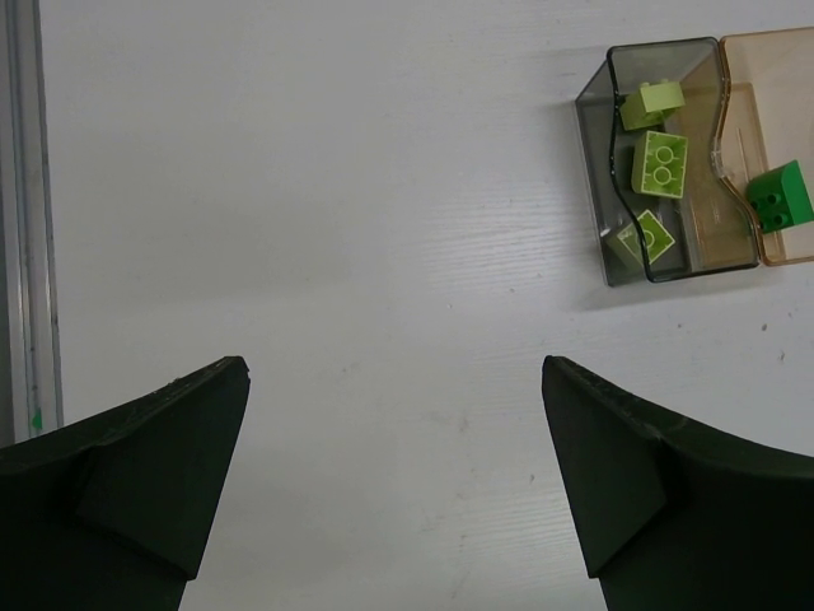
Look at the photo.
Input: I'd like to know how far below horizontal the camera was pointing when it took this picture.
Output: 84°
